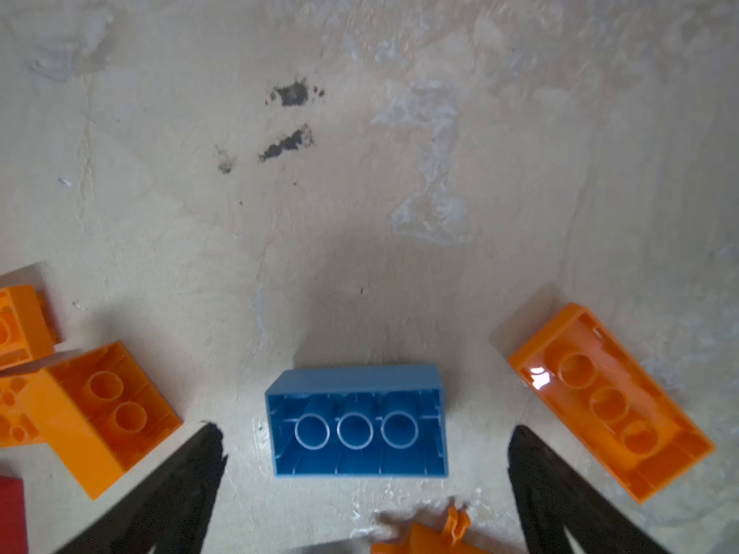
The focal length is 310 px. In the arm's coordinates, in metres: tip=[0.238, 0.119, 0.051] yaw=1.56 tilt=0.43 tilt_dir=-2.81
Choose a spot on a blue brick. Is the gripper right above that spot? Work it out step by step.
Blue brick: pixel (357, 422)
Spot straight below the gripper: (370, 418)
Gap right in the image ~ -0.006 m
Gap up in the image ~ -0.003 m
Image right, in the arm's axes = (cos(yaw), sin(yaw)) = (cos(1.56), sin(1.56)) = (0.011, 1.000)
Image up, in the arm's axes = (-sin(yaw), cos(yaw)) = (-1.000, 0.011)
Move = gap right * image right + gap up * image up = -0.006 * (0.011, 1.000) + (-0.003) * (-1.000, 0.011) = (0.003, -0.006) m
Target = tip + move = (0.238, 0.119) + (0.003, -0.006) = (0.241, 0.113) m
Length of the move = sqrt(0.003**2 + (-0.006)**2) = 0.007 m
Lined up (within 0.02 m)? 0.007 < 0.02, so yes
